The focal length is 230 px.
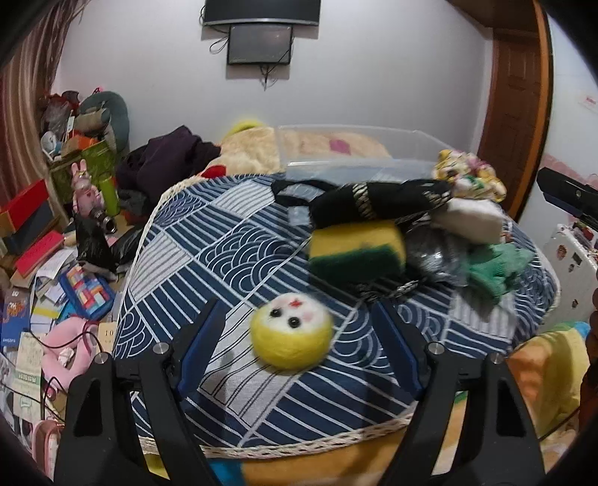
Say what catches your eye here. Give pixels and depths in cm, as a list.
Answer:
- green knit cloth (493,269): 15.2 cm
- black sock (377,200): 14.1 cm
- yellow-green sponge (356,246): 14.8 cm
- floral scrunchie (467,174): 17.3 cm
- white pouch (468,218): 14.1 cm
- blue patterned cloth (231,243): 21.9 cm

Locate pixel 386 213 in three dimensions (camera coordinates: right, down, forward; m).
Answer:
(0.057, -0.019, 0.143)

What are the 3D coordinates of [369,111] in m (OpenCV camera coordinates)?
(0.516, -0.959, 1.442)

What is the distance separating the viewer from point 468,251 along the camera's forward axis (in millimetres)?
165

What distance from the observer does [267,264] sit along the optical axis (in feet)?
0.652

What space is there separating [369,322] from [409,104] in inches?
74.44

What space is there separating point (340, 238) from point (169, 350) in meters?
0.127

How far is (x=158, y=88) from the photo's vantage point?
3.471ft

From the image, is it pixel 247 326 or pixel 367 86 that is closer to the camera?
pixel 247 326

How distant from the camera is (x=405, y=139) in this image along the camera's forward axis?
337 millimetres

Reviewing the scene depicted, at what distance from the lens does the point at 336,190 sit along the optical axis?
0.514 feet

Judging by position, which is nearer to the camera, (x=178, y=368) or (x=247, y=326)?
(x=178, y=368)

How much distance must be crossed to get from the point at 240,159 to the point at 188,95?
3.370 ft

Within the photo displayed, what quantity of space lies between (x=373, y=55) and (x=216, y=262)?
5.766ft

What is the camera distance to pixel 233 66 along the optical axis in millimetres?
1111

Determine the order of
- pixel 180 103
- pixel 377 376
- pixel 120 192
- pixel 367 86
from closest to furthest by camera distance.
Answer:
pixel 377 376 → pixel 120 192 → pixel 180 103 → pixel 367 86

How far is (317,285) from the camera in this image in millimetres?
182

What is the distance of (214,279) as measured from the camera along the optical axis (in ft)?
0.606
